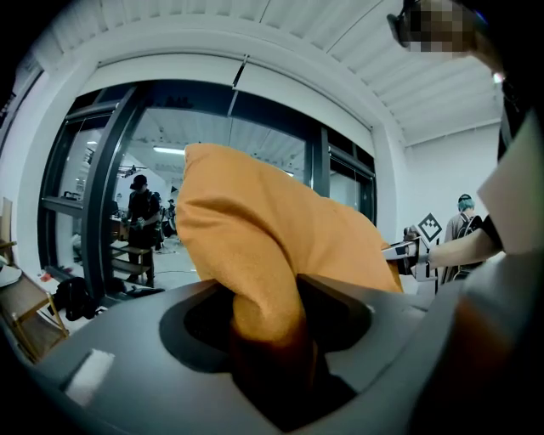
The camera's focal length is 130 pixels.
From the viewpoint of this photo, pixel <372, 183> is 1.33 m away.
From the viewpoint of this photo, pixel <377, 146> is 1.27 m away.
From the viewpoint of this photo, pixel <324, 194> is 0.96 m away.
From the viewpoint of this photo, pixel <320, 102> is 0.98 m away.
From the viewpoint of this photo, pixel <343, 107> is 1.10 m away.
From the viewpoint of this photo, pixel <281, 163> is 3.51 m away.
